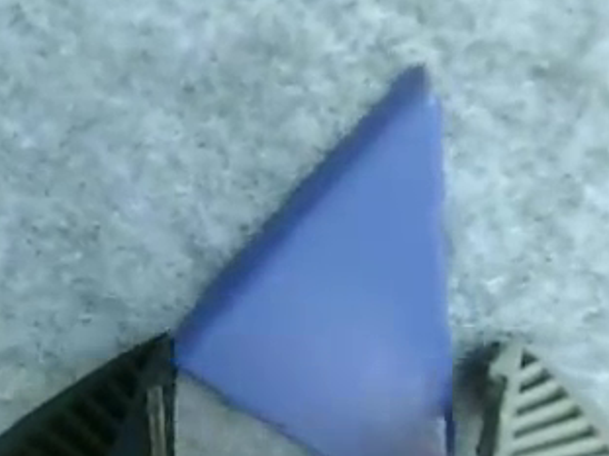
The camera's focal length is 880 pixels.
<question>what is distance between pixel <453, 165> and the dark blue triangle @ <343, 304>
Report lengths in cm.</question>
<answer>~2.1 cm</answer>
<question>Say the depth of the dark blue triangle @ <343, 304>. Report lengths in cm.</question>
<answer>~10.6 cm</answer>
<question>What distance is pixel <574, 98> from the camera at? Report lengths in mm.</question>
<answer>~100 mm</answer>
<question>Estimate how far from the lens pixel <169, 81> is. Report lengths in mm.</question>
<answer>~98 mm</answer>
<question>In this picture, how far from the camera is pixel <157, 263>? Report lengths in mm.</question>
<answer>~110 mm</answer>
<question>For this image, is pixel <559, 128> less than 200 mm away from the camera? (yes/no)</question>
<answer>yes</answer>
